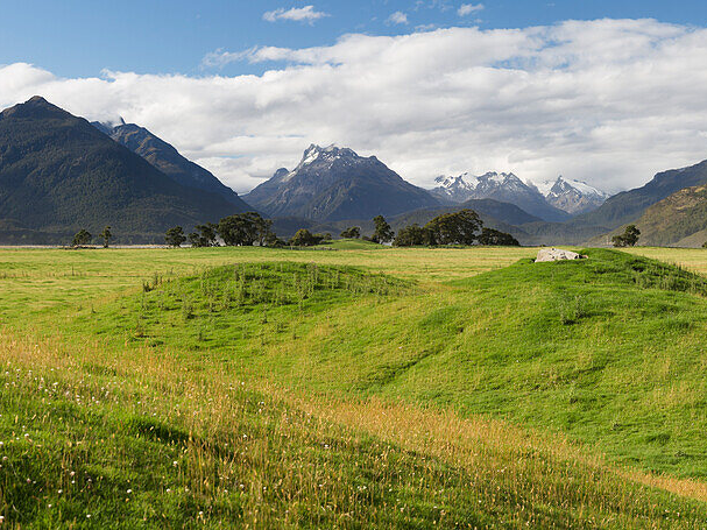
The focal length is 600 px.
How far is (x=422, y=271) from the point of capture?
75.4m

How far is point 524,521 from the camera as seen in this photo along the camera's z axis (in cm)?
764

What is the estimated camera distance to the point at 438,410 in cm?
1655

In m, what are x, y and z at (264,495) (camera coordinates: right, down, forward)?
(-1.01, 2.76, 7.36)

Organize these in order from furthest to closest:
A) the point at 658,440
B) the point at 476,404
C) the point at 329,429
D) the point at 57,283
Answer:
the point at 57,283
the point at 476,404
the point at 658,440
the point at 329,429

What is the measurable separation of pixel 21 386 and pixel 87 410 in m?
1.41

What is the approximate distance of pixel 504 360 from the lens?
20333mm

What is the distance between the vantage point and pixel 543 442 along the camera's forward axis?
1303cm

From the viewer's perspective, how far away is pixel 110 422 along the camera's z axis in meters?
8.68

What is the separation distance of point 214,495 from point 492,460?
17.1ft

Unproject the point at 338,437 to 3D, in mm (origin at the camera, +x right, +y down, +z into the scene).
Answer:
(-204, 2846, 9971)

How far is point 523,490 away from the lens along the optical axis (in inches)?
351

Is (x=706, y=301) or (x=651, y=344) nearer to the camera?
(x=651, y=344)

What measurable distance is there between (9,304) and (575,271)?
33439mm

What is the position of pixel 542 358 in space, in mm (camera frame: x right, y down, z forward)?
(6563, 3243, 19926)

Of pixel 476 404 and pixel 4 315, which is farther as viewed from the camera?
pixel 4 315

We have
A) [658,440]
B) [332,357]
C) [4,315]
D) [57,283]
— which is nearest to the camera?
[658,440]

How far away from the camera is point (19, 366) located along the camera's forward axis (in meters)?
11.7

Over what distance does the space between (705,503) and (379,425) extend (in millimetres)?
6200

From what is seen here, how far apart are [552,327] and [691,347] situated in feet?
16.4

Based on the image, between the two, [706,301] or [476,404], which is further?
[706,301]

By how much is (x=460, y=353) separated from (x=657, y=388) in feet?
22.7

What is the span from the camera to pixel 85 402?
961cm
